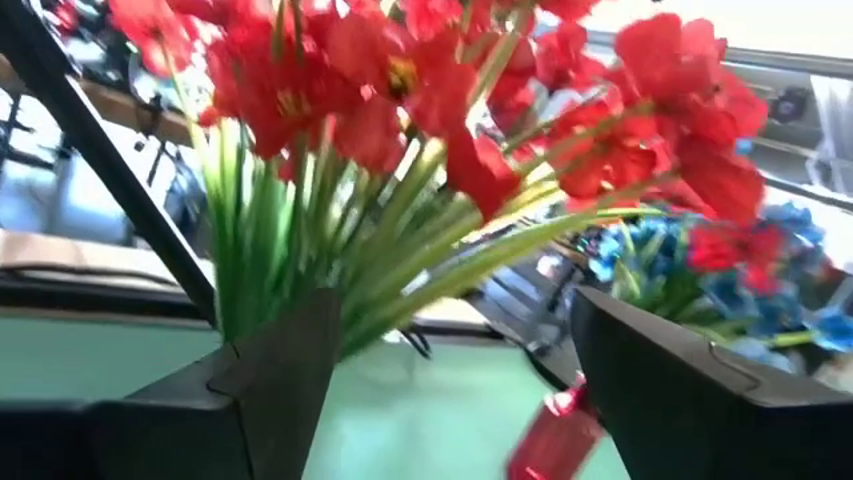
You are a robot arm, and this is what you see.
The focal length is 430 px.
the red vase located at (564, 434) L/R: right
fingertips to the red vase located at (564, 434) along approach axis (mm): 210
